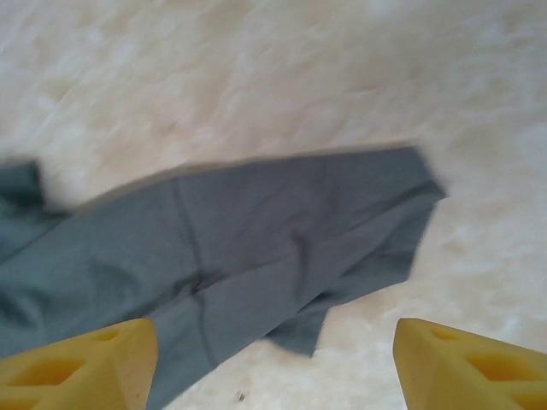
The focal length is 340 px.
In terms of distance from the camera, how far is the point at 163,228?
0.268m

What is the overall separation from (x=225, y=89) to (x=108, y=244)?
0.524ft

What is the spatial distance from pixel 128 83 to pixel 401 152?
0.831 feet

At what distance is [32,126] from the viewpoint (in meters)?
0.346

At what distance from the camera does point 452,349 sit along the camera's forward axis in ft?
0.233

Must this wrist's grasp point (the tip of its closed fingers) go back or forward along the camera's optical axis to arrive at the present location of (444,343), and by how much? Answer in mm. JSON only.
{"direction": "back", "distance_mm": 20}

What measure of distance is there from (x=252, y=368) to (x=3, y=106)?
37.8 centimetres

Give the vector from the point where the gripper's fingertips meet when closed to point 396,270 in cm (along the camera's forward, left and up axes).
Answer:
(13.4, -8.2, -0.6)

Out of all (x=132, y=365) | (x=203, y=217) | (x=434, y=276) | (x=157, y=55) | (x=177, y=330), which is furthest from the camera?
(x=157, y=55)

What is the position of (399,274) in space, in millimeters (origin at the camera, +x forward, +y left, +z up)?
(227, -85, -45)

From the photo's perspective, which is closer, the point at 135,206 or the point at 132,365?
the point at 132,365

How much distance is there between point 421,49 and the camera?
0.242 m

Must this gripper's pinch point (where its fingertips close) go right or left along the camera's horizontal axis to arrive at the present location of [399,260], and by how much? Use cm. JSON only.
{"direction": "right", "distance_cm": 8.4}

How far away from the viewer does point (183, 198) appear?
0.268 meters

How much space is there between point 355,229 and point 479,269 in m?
0.082

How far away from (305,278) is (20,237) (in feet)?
0.778

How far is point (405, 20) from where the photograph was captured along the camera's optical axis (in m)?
0.247

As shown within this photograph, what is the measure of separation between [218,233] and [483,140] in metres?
0.199

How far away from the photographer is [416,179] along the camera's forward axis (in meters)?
0.232

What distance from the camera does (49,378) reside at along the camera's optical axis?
0.233 feet

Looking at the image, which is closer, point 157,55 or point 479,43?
point 479,43

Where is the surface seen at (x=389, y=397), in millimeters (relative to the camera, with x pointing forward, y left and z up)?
(222, -77, -126)

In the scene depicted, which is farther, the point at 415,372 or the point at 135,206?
the point at 135,206

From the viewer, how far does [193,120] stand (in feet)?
0.954

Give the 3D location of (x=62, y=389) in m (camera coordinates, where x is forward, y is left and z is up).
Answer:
(0.058, 0.037, -0.032)

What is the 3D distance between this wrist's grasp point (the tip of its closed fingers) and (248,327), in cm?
15.2

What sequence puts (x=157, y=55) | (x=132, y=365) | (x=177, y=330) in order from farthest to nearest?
(x=157, y=55) → (x=177, y=330) → (x=132, y=365)
